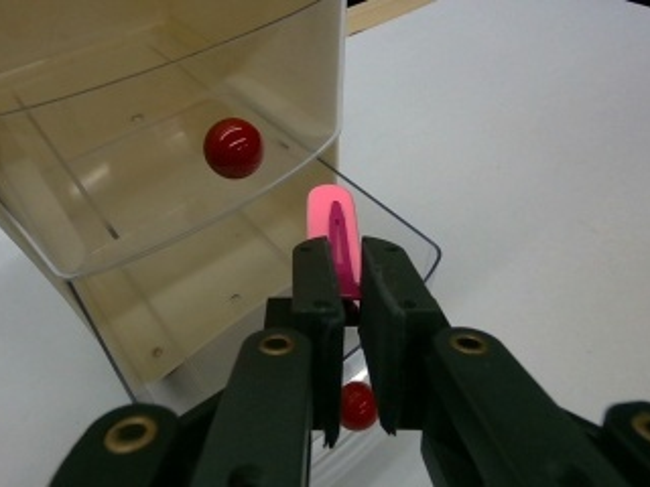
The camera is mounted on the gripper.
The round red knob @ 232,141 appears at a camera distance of 12 centimetres.
